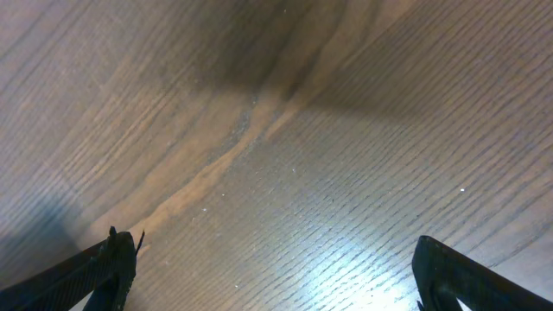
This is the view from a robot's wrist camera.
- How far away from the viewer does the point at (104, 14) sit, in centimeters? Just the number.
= 23.7
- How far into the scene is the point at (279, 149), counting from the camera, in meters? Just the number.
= 0.211
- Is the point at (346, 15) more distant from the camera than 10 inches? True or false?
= false
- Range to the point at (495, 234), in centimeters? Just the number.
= 18.2
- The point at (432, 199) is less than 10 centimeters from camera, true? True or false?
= false
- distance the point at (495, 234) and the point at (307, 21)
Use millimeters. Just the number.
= 192
